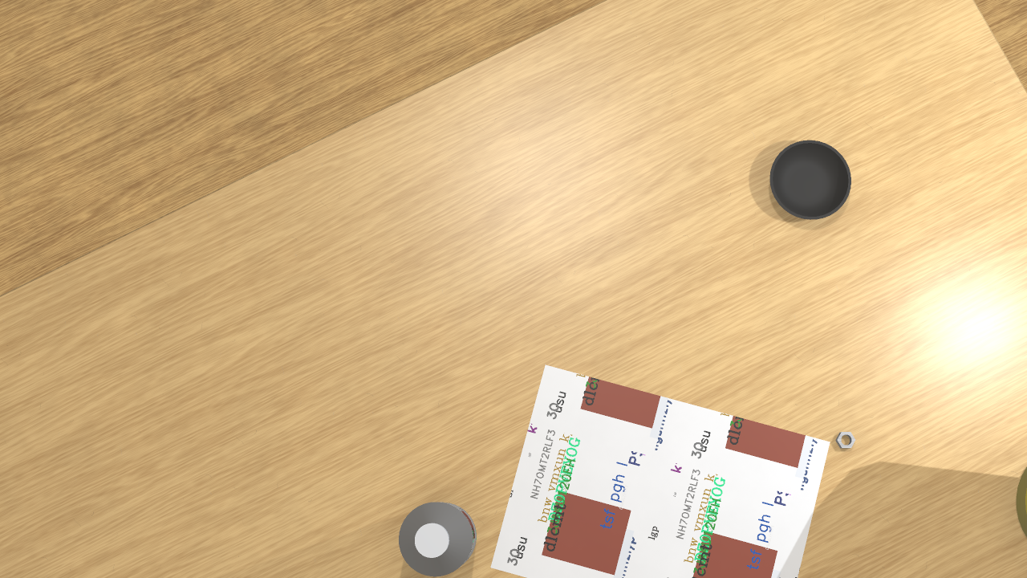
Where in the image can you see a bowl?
(810,180)

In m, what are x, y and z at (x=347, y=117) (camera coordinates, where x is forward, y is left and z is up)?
(2.285, 0.263, 0.272)

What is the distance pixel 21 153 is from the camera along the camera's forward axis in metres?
2.280

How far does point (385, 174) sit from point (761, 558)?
1.789ft

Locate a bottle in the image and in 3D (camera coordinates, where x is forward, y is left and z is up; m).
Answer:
(437,538), at (1.262, 0.067, -0.219)

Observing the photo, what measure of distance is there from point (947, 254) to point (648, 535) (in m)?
0.422

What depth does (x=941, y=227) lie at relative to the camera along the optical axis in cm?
148.1

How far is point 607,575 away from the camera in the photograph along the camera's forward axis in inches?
56.30

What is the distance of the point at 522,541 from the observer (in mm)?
1436

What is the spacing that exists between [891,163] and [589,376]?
38.6 cm

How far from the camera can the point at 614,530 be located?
1.437 m

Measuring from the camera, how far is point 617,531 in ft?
4.713

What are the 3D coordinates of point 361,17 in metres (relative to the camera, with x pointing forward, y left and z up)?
(2.310, 0.244, 0.436)

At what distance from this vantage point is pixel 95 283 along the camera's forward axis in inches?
58.20

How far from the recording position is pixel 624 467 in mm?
1446

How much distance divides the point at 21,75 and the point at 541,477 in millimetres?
1295
